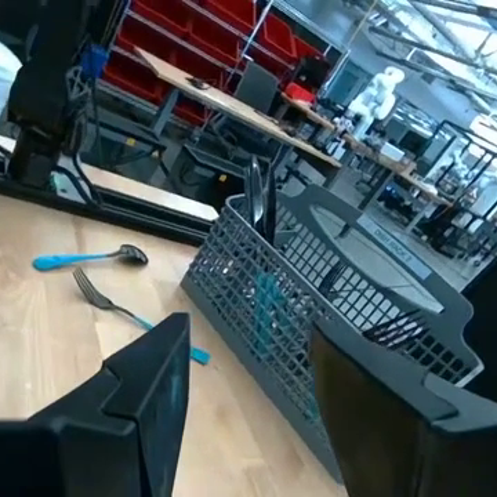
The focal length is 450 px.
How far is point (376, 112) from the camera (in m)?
3.52
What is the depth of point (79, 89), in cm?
53.1
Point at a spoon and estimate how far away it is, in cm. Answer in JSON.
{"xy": [129, 254], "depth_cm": 57.4}
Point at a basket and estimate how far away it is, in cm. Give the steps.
Location: (264, 290)
Opposite edges: (249, 370), (402, 246)
Apparent size = sqrt((402 - 249)^2 + (370 - 246)^2) = 197 px
Actual size: about 21.6 cm
Distance = focal length * actual size / apparent size = 450 * 21.6 / 197 = 49.3 cm
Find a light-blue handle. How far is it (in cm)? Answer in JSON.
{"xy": [46, 262], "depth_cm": 48.1}
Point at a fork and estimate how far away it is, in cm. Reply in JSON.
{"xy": [95, 297], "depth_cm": 47.7}
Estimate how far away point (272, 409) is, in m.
0.48
